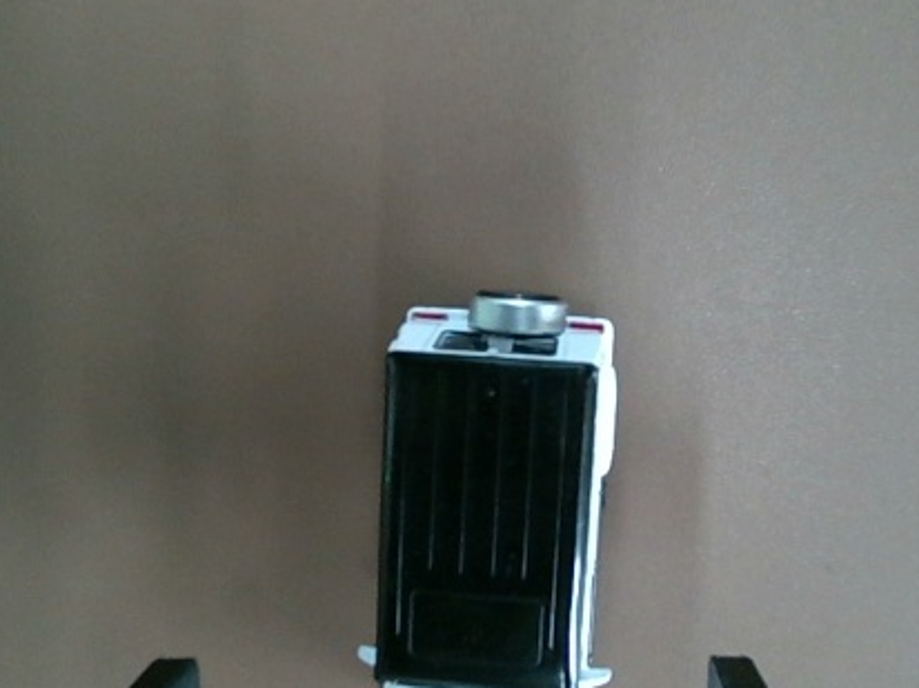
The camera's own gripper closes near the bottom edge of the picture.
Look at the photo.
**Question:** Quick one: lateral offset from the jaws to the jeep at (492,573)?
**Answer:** Right by 0.3 inches

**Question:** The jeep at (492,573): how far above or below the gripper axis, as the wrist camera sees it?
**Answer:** Up by 0.6 inches

